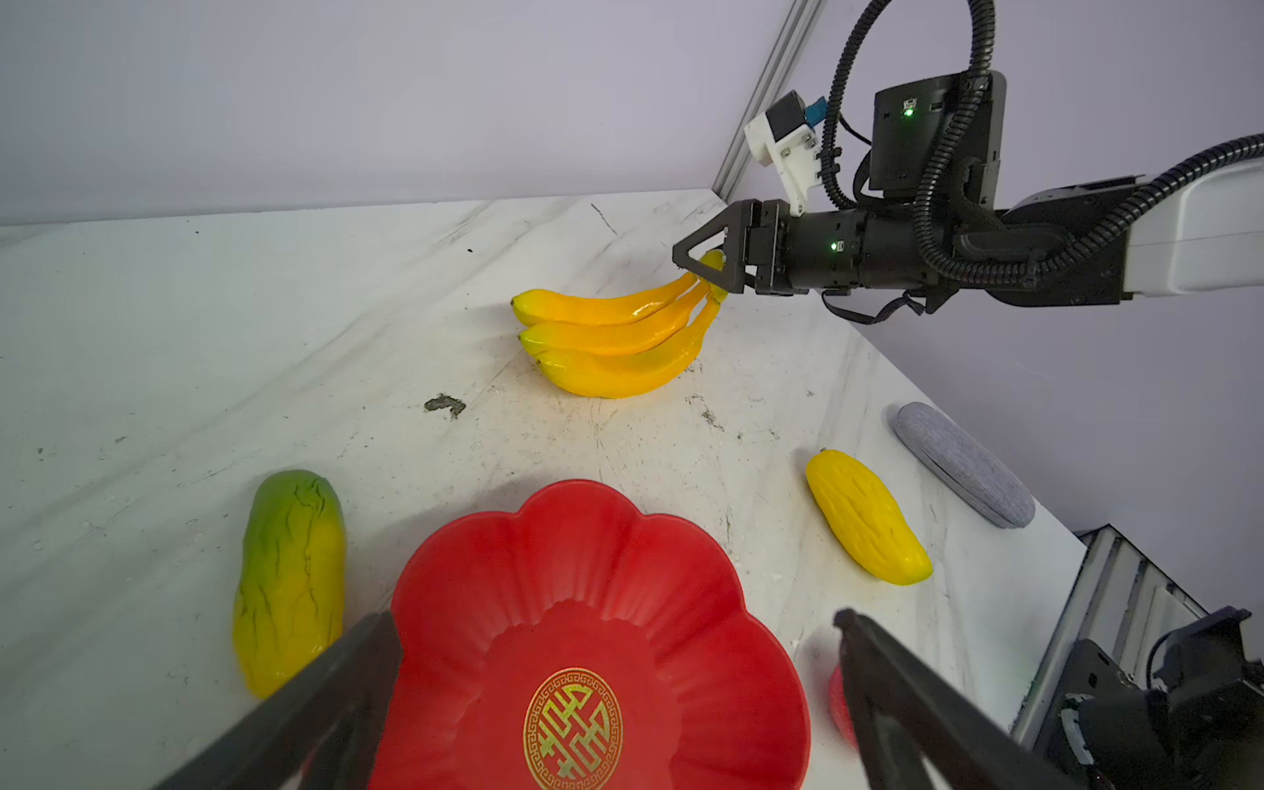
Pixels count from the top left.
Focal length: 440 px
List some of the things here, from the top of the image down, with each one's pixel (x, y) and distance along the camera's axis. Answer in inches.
gray case: [953, 455], 19.5 in
green yellow papaya: [289, 605], 8.8 in
red plastic bowl: [579, 638], 11.5 in

